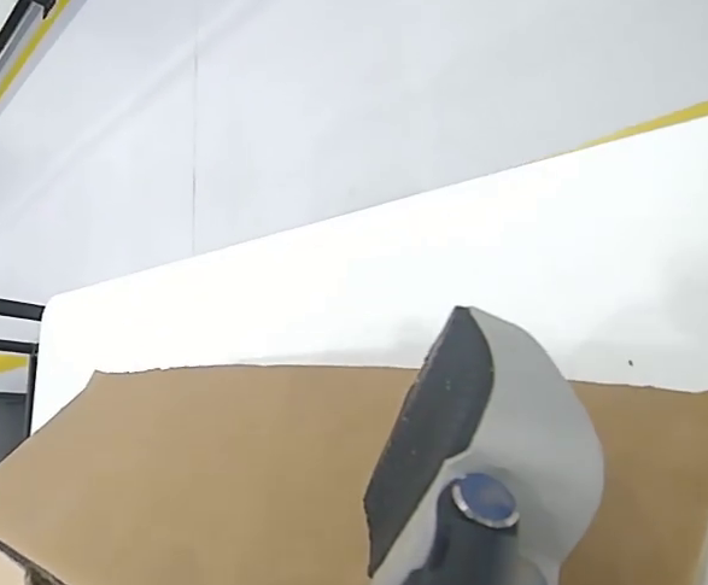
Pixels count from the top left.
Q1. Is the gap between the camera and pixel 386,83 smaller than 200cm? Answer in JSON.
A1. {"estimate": true}

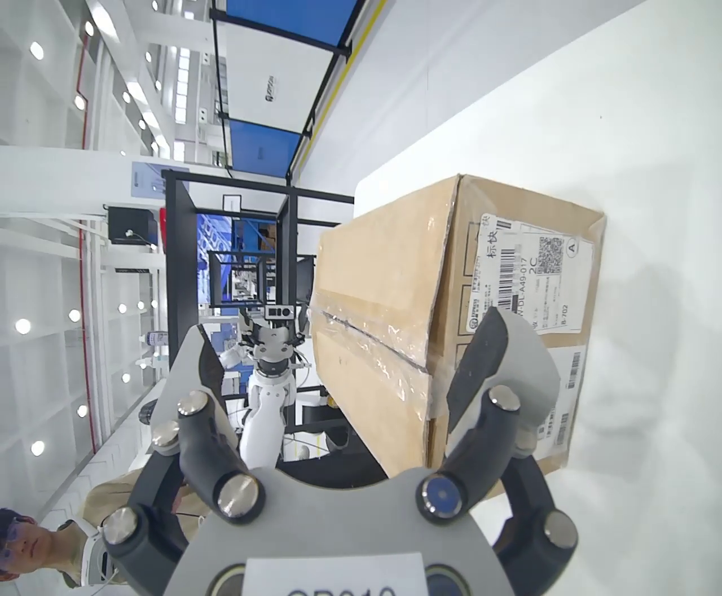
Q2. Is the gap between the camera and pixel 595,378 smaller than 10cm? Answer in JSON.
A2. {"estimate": false}

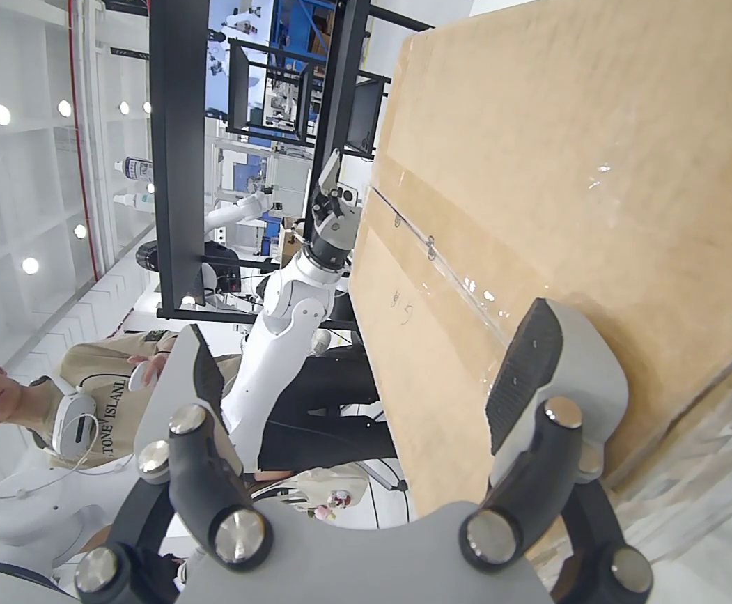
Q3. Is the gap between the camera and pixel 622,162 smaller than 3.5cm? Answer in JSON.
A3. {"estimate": false}

